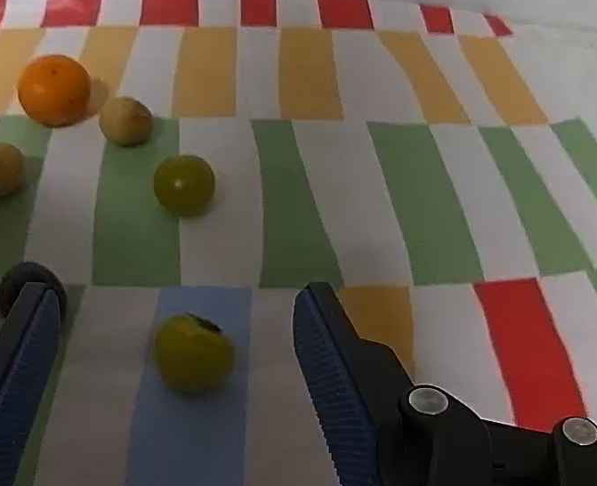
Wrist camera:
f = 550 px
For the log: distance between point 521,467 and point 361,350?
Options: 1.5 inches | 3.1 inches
1.5 inches
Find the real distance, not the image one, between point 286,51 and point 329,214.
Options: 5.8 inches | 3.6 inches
5.8 inches
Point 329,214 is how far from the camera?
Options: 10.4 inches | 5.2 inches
10.4 inches
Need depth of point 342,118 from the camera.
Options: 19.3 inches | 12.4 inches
12.4 inches
